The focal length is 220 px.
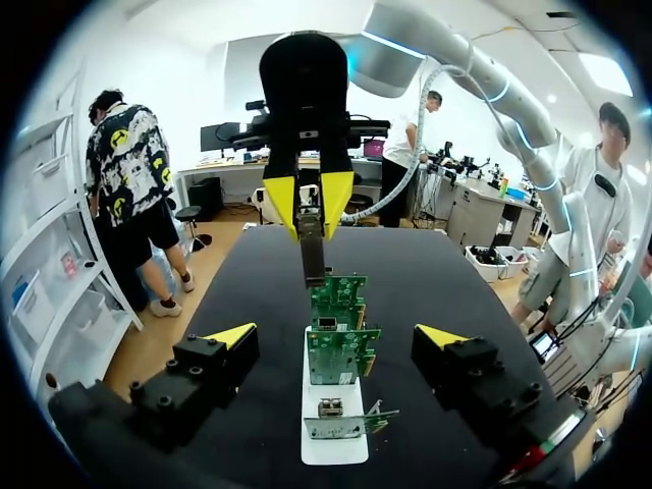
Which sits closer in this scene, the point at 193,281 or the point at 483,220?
the point at 193,281

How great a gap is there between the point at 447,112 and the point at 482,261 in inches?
82.15

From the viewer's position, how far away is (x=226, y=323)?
33.6cm

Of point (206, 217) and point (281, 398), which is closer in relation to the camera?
point (281, 398)

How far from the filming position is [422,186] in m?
2.446

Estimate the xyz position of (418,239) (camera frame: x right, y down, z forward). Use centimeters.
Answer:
(26.8, -3.0, 65.5)

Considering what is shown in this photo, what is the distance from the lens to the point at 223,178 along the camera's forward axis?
2722 millimetres

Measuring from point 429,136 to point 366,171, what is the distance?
40.54 inches

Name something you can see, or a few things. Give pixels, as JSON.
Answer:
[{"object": "holder", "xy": [331, 442]}]

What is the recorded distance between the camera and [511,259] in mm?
1684

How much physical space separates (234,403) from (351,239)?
1.689 ft

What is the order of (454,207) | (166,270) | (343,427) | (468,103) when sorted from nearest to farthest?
(343,427), (166,270), (454,207), (468,103)

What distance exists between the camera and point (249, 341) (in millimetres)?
89

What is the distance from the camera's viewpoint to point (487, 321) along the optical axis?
354 mm

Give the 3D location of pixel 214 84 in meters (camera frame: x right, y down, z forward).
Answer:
(-1.711, -2.346, 1.990)

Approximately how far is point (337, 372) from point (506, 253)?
2.383 metres

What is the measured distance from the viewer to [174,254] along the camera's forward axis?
1205mm

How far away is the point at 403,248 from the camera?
1.983ft
